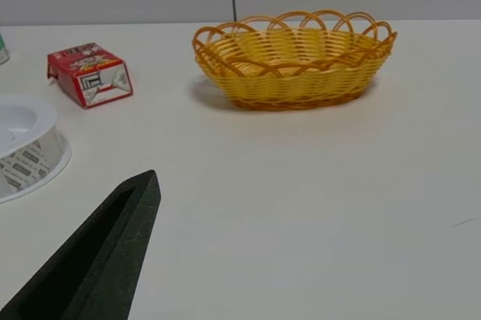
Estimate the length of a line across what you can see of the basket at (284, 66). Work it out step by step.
True size ≈ 16.4 cm
Edges: (199, 65), (389, 55)
Size in the image = sqrt((389 - 199)^2 + (65 - 55)^2) = 190 px
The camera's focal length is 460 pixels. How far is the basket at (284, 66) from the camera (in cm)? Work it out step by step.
Distance = focal length * true size / size in the image = 460 * 16.4 / 190 = 39.7 cm
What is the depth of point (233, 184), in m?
0.330
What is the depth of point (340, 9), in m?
0.594
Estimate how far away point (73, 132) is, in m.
0.390
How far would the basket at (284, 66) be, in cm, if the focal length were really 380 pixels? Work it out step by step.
Distance = focal length * true size / size in the image = 380 * 16.4 / 190 = 32.8 cm
